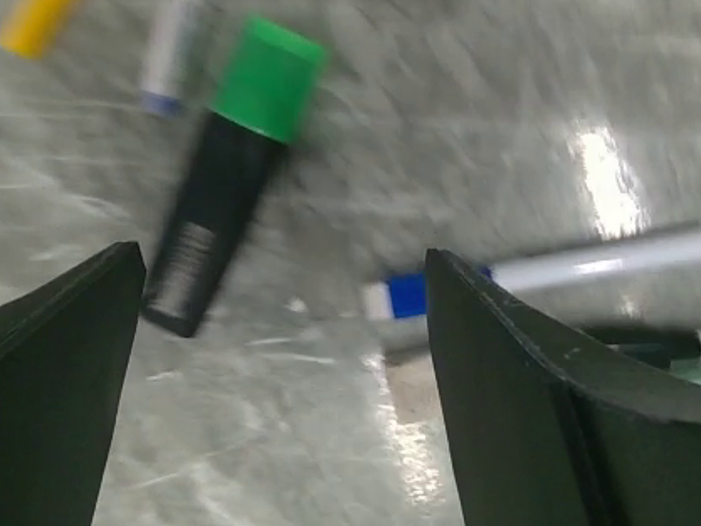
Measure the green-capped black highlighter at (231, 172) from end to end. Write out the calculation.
Actual span ≈ 10.3 cm
Edge pixels: (165, 327), (291, 32)
Apparent span = √((291 − 165)² + (327 − 32)²) = 321 px
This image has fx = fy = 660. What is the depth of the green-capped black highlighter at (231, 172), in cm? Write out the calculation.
Distance = focal length × actual span / apparent span = 660 × 10.3 / 321 = 21.2 cm
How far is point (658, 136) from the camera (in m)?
0.204
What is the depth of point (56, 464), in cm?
10.1
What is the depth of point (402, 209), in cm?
21.5
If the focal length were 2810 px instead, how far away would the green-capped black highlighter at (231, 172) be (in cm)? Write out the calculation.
Distance = focal length × actual span / apparent span = 2810 × 10.3 / 321 = 90.2 cm
